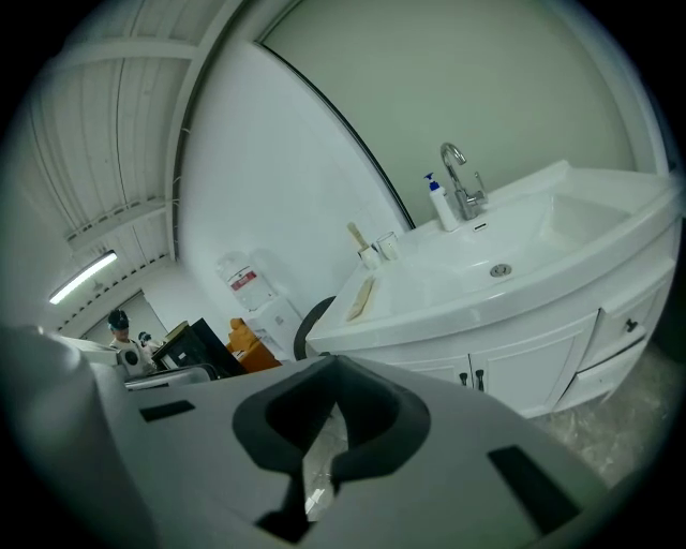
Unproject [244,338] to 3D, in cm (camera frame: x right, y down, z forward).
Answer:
(-121.0, 79.2, 175.6)

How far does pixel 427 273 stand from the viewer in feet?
1.560

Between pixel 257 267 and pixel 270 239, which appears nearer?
pixel 270 239

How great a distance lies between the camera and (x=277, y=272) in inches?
44.98

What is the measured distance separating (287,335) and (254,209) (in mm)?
894

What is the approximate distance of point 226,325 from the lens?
2762mm

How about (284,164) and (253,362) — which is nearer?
(284,164)

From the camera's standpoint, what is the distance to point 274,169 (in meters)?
0.744

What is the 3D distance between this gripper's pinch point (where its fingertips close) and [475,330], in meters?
0.254

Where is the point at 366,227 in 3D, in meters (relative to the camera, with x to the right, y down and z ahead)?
(0.105, -0.208, 0.698)

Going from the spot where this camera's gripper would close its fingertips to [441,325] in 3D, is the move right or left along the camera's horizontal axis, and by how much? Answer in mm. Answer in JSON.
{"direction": "right", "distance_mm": 156}

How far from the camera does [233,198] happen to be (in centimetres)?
99.7

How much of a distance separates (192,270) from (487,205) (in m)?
3.786

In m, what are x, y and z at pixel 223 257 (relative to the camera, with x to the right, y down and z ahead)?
(-0.862, -0.121, 1.015)

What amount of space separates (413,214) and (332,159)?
0.444m

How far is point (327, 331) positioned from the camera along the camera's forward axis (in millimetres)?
358

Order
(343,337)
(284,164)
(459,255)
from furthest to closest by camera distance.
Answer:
(284,164) → (459,255) → (343,337)

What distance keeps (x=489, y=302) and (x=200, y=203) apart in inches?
82.18

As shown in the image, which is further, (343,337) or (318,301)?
(318,301)

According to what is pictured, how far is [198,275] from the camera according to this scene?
2.164 metres

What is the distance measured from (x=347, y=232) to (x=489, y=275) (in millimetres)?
585

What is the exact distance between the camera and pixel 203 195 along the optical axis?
46.17 inches

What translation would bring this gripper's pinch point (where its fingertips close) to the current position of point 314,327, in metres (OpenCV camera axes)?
(-0.070, 0.094, 0.324)

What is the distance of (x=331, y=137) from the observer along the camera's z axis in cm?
55.8

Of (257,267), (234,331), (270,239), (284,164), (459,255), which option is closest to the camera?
(459,255)

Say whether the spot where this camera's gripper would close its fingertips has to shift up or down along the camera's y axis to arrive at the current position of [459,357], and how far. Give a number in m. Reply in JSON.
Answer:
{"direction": "down", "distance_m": 0.111}

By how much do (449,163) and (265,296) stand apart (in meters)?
1.274
